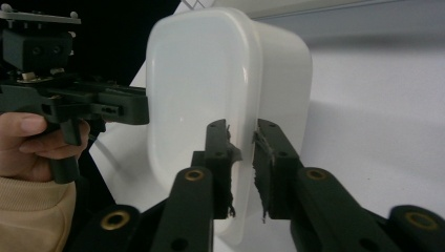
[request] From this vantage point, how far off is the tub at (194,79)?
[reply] I'd say 14.9 cm.
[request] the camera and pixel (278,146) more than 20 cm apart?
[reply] no
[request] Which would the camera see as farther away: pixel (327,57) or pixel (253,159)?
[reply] That would be pixel (327,57).
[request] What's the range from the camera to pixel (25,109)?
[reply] Looks like 18.0 cm.
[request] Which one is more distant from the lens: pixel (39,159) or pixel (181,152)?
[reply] The farther one is pixel (39,159).
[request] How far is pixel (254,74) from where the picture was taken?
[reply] Around 9.8 cm.
